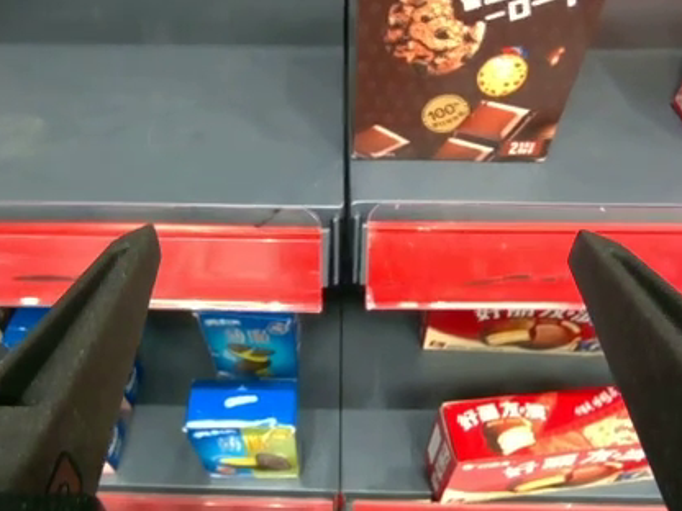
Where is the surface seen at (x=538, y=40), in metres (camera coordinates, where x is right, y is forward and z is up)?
(0.074, 0.202, 0.080)

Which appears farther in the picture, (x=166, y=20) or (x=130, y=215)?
(x=166, y=20)

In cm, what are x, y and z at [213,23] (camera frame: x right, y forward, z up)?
(-7.8, 32.8, 14.2)

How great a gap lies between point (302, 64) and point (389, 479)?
0.400 meters

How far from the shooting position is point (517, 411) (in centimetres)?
45.9

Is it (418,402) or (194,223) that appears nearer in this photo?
(194,223)

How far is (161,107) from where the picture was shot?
0.900 feet

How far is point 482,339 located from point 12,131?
1.604ft

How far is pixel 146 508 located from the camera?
50.1 cm

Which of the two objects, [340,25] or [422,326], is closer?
[340,25]

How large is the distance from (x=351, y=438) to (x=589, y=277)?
471 millimetres

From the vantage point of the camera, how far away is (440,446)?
479 millimetres

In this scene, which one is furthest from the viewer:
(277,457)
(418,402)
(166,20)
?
(418,402)

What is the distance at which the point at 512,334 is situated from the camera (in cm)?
59.2

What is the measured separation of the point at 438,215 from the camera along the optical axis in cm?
22.6

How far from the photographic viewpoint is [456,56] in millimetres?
207

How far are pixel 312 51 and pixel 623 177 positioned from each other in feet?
0.584

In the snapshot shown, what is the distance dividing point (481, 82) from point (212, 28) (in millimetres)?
185

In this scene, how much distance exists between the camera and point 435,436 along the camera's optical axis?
0.487 meters

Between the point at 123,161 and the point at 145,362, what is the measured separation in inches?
15.02

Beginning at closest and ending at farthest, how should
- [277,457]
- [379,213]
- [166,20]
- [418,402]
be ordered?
[379,213] → [166,20] → [277,457] → [418,402]

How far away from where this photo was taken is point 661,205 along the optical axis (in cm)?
22.8

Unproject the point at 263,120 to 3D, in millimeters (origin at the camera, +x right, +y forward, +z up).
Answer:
(-39, 268, 67)
